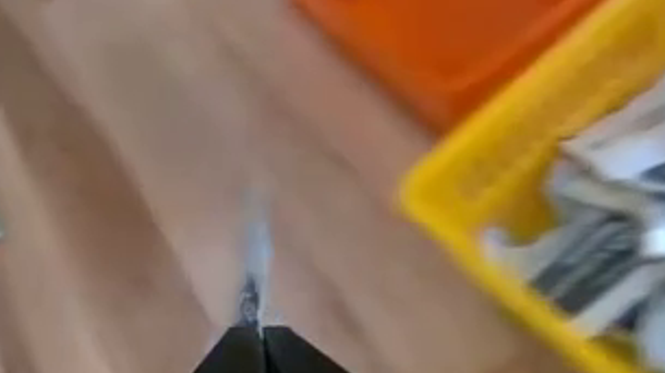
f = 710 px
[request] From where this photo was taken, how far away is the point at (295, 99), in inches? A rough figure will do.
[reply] 12 inches
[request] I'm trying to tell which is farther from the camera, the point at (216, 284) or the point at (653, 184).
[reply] the point at (216, 284)
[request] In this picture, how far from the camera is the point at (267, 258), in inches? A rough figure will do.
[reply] 10 inches
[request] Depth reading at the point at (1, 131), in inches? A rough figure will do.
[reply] 13 inches
